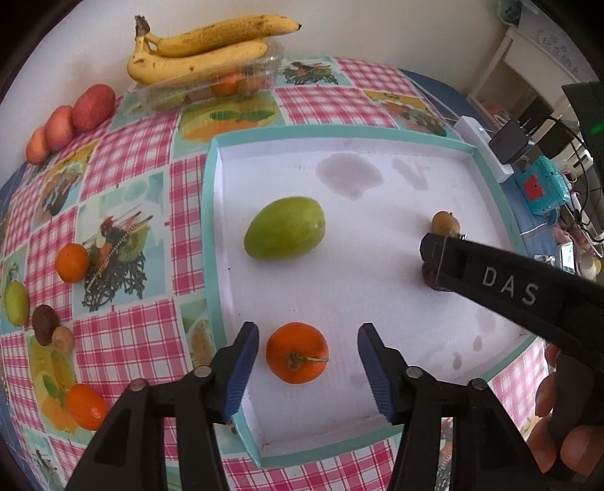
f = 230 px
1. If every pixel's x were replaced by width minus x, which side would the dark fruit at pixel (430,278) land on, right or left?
Left
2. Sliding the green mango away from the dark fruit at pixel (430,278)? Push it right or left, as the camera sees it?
Left
